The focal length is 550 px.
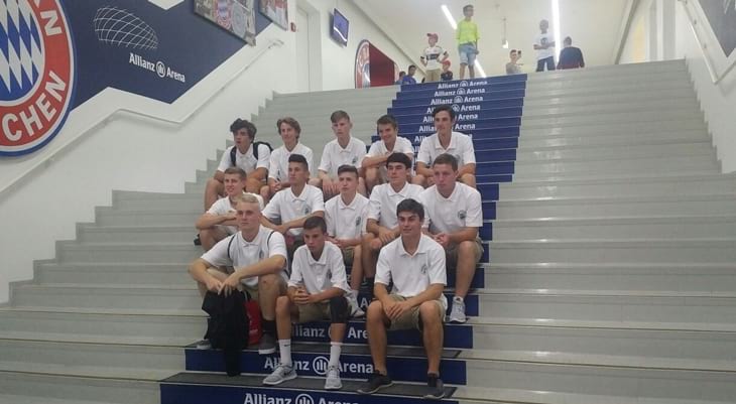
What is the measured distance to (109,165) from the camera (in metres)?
4.76

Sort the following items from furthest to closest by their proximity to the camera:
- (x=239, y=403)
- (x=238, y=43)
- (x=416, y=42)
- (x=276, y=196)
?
(x=416, y=42) → (x=238, y=43) → (x=276, y=196) → (x=239, y=403)

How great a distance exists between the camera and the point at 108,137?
4.72 metres

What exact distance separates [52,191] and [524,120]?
14.4ft

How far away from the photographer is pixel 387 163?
3.58 meters

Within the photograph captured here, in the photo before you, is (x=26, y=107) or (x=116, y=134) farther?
(x=116, y=134)

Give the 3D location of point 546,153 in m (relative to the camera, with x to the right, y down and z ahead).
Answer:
(1.59, -0.43, 4.87)

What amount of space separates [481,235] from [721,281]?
1412 millimetres

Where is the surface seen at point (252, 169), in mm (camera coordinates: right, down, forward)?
(-962, -269, 4574)

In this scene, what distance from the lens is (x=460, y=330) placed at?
3021 mm

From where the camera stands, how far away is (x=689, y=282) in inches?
120

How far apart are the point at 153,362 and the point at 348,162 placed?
6.78 feet

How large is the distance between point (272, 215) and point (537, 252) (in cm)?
177

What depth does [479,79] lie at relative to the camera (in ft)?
23.3

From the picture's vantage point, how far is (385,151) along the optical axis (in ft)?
14.0

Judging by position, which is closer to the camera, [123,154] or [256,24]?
[123,154]

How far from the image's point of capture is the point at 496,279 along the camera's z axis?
3.38 m

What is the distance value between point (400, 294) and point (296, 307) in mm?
595

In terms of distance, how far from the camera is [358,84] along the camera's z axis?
1127 cm

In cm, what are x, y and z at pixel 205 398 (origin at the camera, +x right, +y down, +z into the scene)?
(-87, 105, 294)

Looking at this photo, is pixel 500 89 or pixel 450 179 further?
pixel 500 89

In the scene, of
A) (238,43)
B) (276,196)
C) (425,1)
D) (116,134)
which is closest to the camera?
(276,196)

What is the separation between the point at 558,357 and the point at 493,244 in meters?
0.96
